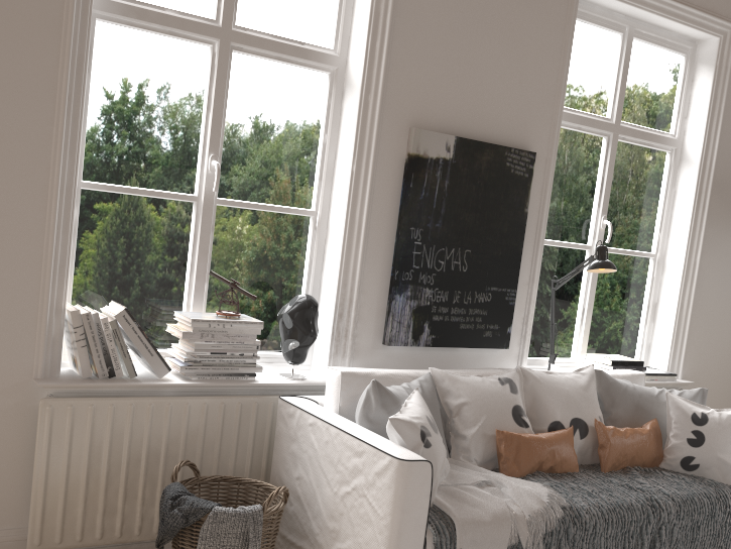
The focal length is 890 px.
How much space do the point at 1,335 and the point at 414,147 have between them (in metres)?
1.72

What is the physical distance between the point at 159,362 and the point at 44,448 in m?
0.48

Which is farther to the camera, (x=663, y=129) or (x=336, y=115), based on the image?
(x=663, y=129)

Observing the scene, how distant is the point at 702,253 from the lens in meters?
4.82

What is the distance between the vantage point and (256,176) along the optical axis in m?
3.61

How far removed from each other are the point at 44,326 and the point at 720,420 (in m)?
2.69

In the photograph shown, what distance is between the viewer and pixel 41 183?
2993mm

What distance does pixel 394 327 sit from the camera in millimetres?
3751

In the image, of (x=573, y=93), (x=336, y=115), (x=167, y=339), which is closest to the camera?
(x=167, y=339)

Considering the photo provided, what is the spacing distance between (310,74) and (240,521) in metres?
1.81

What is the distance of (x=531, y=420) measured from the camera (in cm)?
364

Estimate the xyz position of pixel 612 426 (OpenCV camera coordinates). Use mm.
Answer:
(1028, 631, 3650)

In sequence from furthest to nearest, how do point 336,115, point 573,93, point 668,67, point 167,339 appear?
point 668,67, point 573,93, point 336,115, point 167,339

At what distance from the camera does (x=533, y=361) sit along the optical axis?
452cm

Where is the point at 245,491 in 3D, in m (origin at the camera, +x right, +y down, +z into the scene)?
(-0.43, 0.78, 3.20)

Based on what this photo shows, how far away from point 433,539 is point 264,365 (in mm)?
1207

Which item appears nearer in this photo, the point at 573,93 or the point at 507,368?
the point at 507,368

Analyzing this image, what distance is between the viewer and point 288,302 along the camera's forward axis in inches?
141

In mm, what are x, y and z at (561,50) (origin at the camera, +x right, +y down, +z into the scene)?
(898, -1023, 4104)

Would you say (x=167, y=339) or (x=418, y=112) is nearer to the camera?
(x=167, y=339)

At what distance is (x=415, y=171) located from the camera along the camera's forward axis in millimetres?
3710

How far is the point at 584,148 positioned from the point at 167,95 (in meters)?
2.18

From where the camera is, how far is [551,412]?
142 inches
